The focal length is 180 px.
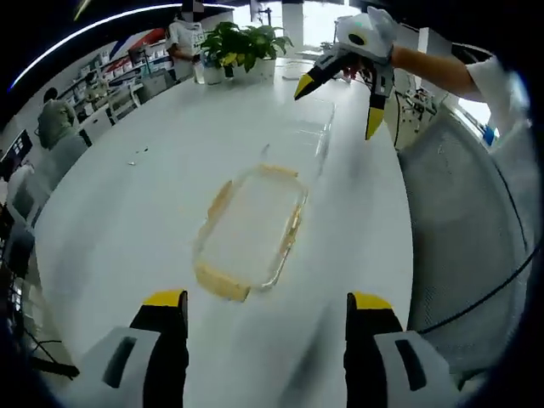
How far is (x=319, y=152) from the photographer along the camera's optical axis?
12.47 inches

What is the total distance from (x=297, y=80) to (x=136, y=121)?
0.74 meters

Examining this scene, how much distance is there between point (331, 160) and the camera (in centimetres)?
30.4

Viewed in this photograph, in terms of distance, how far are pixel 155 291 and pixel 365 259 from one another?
0.885 feet

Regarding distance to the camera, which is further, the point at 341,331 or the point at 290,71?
the point at 290,71

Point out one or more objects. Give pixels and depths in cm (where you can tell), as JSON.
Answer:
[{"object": "person", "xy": [183, 38]}, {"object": "clear plastic food container", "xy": [253, 229]}, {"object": "leafy potted plant", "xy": [241, 42]}, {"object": "grey mesh chair", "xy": [463, 212]}, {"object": "long white bench", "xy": [127, 221], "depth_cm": 24.2}]

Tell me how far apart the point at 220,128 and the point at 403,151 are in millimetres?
443

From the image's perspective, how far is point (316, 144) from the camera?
0.33m

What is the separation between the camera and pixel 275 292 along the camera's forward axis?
0.592 feet

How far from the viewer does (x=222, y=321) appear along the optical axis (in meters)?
0.16

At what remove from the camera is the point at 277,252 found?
208 millimetres

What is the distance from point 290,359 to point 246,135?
391 mm

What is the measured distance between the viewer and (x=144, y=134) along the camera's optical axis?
44.2 centimetres

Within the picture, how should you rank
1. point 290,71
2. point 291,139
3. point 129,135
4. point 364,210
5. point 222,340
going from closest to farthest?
1. point 222,340
2. point 364,210
3. point 291,139
4. point 129,135
5. point 290,71

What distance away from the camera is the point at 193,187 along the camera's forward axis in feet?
0.91

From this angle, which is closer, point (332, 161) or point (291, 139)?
point (332, 161)

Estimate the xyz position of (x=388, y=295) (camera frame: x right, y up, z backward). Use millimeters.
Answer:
(143, -104, -165)

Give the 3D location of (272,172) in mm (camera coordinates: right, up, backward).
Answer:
(4, 59, -286)
